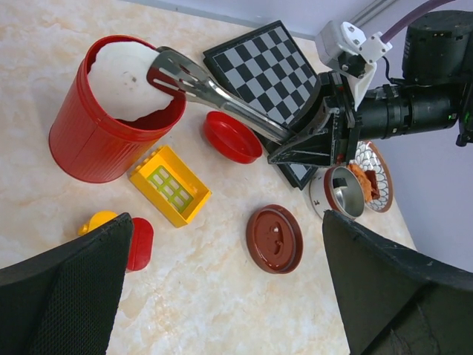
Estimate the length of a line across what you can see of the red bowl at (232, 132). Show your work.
Physical span ≈ 10.7 cm
Endpoints: (206, 121), (258, 156)
Span in pixels = √((258 - 206)² + (156 - 121)²) = 63 px
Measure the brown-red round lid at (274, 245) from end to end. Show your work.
Physical span ≈ 11.5 cm
Endpoints: (274, 205), (274, 272)
Span in pixels = 272 - 205 = 67 px
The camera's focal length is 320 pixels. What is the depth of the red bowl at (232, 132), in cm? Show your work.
Depth = focal length · physical span / span in pixels = 320 · 10.7 / 63 = 54.3 cm
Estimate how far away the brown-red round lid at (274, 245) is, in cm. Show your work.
Depth = focal length · physical span / span in pixels = 320 · 11.5 / 67 = 54.9 cm
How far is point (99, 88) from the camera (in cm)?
30.4
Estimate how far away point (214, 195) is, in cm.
51.3
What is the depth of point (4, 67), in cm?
38.3
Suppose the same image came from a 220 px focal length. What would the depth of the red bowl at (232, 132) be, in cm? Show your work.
Depth = focal length · physical span / span in pixels = 220 · 10.7 / 63 = 37.4 cm
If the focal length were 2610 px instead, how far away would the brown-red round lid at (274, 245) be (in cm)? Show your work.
Depth = focal length · physical span / span in pixels = 2610 · 11.5 / 67 = 448.0 cm
